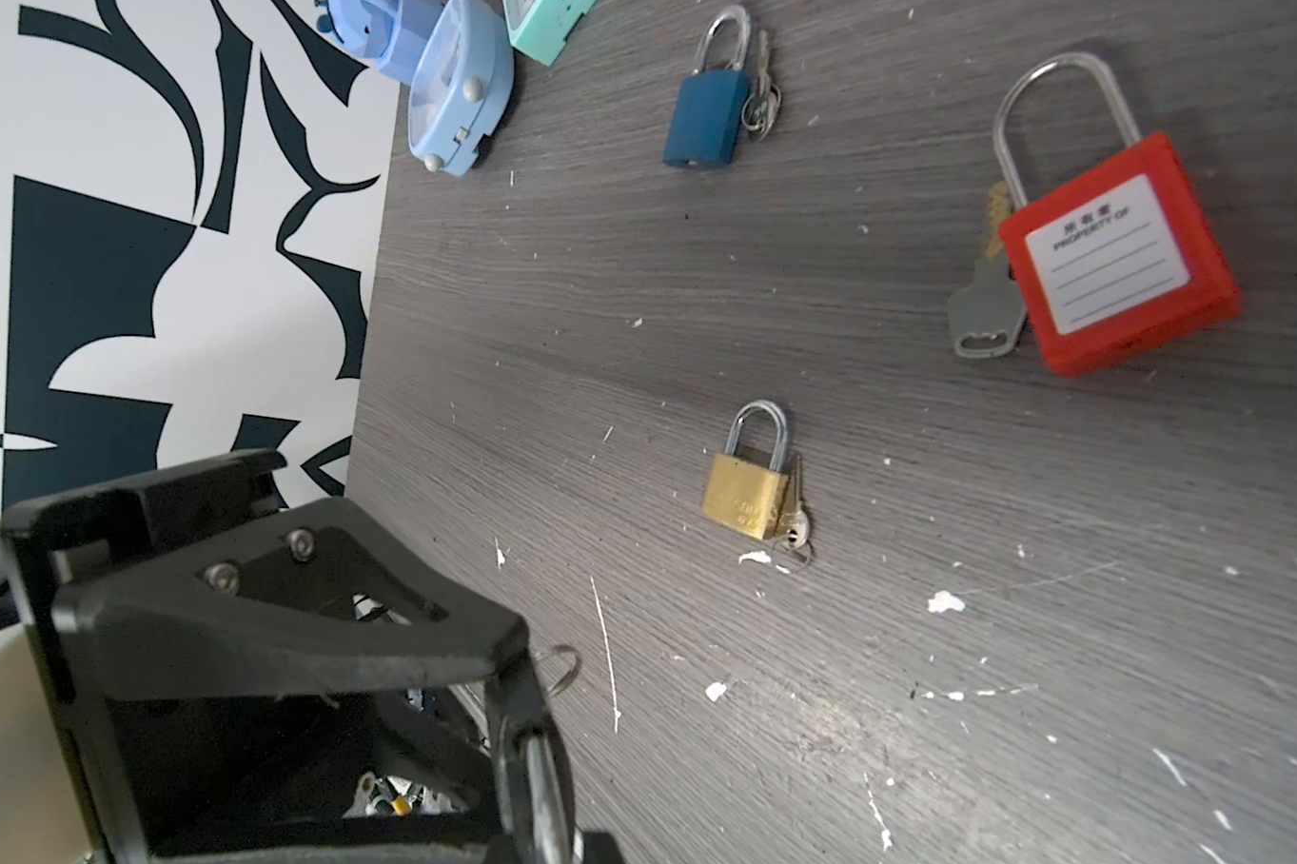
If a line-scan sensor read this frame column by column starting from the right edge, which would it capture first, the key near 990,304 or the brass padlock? the key
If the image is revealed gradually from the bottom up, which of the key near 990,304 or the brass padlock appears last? the key
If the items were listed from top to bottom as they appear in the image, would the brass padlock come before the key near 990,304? no
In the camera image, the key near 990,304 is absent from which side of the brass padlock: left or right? left
